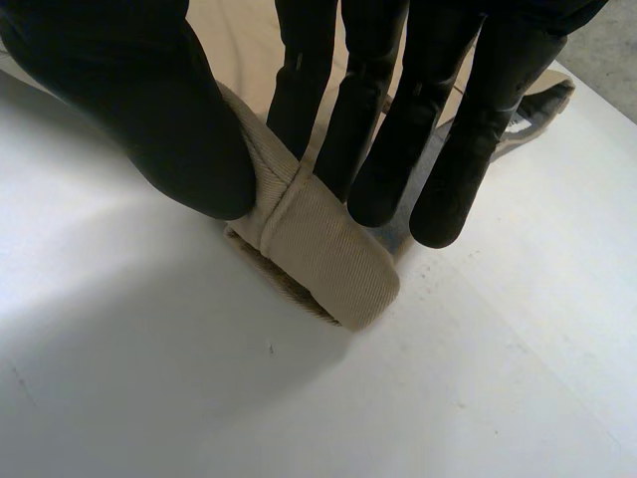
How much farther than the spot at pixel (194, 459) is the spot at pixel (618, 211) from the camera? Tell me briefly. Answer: Roughly 20.7 centimeters farther from the camera.
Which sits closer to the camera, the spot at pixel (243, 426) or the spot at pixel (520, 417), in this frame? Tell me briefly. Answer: The closer one is the spot at pixel (243, 426).
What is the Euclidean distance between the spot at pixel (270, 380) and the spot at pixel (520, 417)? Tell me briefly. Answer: Around 10.6 centimeters.
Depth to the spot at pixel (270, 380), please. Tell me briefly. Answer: About 12.6 centimeters from the camera.
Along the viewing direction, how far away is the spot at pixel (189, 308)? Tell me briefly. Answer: That's 12.7 centimeters.
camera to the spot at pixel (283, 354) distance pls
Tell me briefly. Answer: Maybe 13.1 centimeters.
